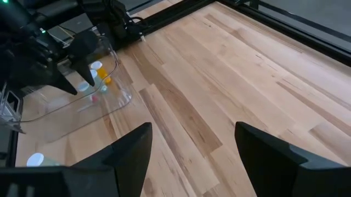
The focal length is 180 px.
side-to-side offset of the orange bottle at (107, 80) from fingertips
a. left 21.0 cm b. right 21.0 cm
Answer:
a
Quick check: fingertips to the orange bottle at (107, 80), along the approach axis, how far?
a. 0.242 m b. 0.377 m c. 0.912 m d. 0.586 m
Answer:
b
